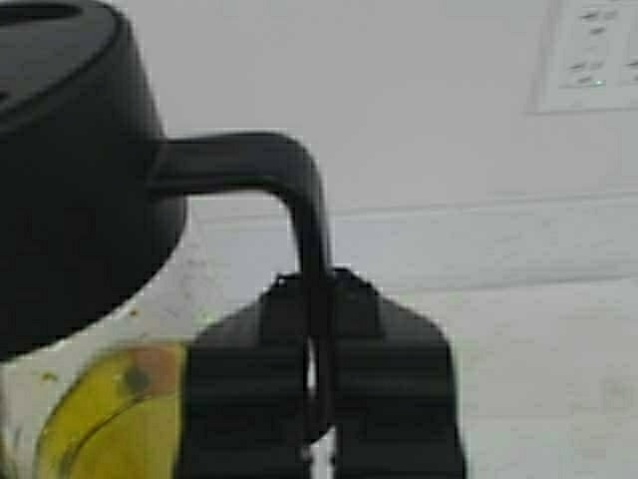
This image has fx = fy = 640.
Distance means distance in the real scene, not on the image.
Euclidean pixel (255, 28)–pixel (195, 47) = 1.6 inches
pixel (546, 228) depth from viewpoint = 24.0 inches
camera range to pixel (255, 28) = 15.9 inches
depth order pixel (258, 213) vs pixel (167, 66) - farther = pixel (258, 213)
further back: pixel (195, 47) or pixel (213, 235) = pixel (213, 235)
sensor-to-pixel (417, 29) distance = 17.1 inches
